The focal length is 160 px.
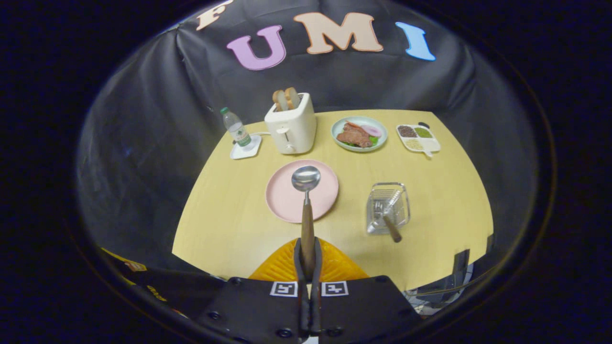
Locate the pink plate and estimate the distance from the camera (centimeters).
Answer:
[287,200], 43.7 centimeters

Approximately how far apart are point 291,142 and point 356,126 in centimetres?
25.8

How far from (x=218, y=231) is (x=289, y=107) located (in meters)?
0.509

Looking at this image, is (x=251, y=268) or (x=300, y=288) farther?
(x=251, y=268)

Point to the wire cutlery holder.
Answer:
(387, 206)

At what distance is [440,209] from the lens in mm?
319

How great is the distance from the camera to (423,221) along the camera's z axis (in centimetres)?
31.5

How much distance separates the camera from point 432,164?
41.3 cm

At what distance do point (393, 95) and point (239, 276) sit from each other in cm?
104.3

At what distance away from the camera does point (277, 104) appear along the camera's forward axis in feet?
1.484

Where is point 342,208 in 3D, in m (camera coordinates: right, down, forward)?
(0.086, 0.089, 0.396)

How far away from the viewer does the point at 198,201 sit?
495mm

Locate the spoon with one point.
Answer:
(307, 200)

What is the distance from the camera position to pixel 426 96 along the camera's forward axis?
0.536 meters

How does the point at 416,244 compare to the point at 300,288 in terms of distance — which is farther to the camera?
the point at 416,244

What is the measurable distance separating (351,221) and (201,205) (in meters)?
0.521

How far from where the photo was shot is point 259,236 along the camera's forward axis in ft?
1.259

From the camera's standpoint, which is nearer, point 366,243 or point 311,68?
point 366,243

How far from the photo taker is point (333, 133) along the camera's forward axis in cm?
56.0

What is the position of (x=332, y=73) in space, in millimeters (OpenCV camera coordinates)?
(106, -561, 567)
